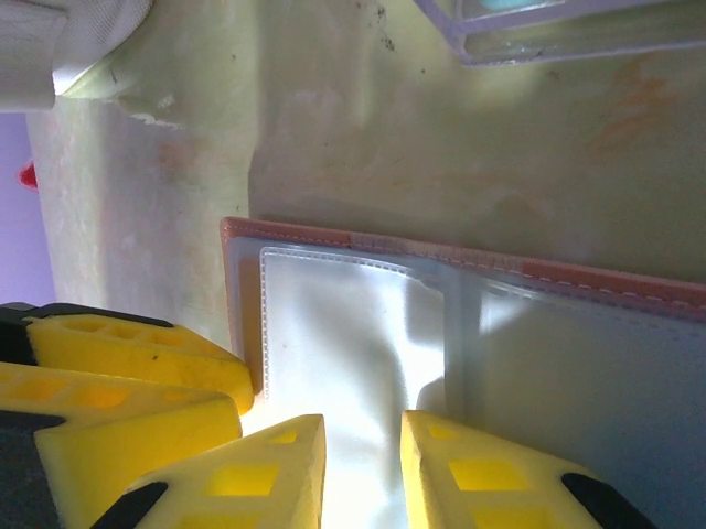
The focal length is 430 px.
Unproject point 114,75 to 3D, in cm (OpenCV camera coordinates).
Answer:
(-12.5, -9.8, 22.0)

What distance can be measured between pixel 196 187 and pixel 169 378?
0.257ft

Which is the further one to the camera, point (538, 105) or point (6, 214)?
point (6, 214)

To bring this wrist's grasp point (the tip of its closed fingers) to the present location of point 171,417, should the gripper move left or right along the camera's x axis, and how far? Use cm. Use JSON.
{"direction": "left", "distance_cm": 4.0}

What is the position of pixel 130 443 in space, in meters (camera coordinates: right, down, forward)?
(-0.044, 0.035, 0.082)

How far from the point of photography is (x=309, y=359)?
0.395 feet

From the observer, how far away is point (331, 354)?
0.372ft

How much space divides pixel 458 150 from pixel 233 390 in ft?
0.308

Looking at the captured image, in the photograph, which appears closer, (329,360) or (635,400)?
(635,400)

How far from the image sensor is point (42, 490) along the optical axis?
0.074 metres

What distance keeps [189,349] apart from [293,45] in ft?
0.297

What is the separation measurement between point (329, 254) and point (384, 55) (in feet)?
0.154

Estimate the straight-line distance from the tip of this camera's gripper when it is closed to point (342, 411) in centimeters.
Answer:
2.3

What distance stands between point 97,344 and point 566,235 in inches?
4.76

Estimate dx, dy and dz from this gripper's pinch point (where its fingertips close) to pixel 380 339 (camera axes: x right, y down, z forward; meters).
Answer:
(0.004, -0.019, 0.007)

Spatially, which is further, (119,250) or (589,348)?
(119,250)

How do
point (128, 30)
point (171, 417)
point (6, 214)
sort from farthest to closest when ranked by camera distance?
point (6, 214), point (128, 30), point (171, 417)

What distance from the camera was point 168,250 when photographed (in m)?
0.201

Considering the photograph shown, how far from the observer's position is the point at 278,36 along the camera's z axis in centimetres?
11.6

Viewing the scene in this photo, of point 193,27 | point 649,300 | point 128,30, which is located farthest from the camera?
point 128,30

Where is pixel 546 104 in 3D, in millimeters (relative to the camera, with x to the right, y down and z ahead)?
(31, -26, 69)

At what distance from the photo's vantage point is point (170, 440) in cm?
8.9

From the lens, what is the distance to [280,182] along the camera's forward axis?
4.97 inches

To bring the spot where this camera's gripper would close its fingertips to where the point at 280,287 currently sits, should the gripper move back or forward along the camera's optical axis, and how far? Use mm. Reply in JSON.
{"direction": "forward", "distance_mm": 31}

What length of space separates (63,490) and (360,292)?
0.222 ft

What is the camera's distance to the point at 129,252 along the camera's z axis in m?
0.247

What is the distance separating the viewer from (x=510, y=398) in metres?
0.080
